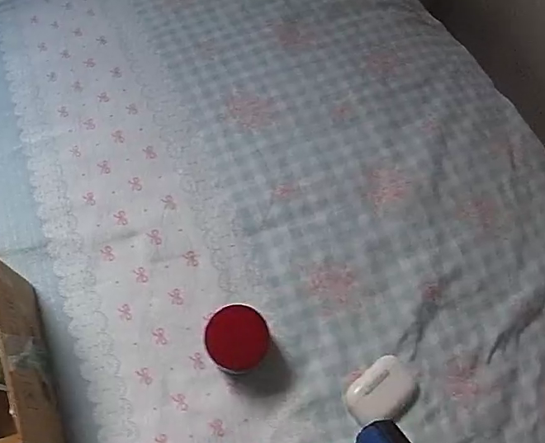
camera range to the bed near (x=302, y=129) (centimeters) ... 49.7
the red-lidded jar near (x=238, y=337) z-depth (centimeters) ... 38.4
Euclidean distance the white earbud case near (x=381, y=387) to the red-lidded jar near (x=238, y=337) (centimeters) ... 12.2
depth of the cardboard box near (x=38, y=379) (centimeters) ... 36.6
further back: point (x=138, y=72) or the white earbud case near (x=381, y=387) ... point (x=138, y=72)
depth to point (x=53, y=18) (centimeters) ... 57.8
